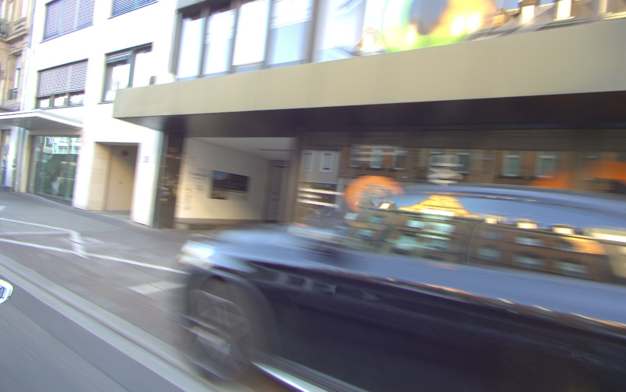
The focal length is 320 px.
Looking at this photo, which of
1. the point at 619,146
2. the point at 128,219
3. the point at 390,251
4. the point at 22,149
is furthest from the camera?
the point at 22,149

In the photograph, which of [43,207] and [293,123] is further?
[43,207]

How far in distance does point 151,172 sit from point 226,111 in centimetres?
521

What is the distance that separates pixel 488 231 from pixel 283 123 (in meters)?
5.62

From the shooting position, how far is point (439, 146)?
6.40 meters

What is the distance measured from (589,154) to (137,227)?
440 inches

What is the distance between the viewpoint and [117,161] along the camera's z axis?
1350 cm

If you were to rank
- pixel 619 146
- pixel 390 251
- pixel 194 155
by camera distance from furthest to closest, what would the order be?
1. pixel 194 155
2. pixel 619 146
3. pixel 390 251

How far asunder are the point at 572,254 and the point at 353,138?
18.1ft

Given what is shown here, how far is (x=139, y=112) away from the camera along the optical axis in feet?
26.7

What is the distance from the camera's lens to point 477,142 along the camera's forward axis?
575cm

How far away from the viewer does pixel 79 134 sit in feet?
42.9

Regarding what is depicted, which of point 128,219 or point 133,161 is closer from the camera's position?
point 128,219

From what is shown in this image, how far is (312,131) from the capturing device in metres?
7.33

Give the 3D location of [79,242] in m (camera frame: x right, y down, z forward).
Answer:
(-5.30, 0.81, 7.24)

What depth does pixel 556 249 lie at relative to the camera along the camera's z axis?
5.35ft

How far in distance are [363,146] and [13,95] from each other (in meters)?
21.3

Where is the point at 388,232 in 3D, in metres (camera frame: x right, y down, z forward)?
(0.81, 0.29, 3.53)

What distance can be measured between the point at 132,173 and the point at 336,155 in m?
10.1

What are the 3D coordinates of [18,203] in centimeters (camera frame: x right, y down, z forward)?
(-1201, -6, 1304)

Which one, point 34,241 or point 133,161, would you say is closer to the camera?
point 34,241

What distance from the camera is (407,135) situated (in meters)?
6.17

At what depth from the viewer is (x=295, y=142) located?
7.51 meters
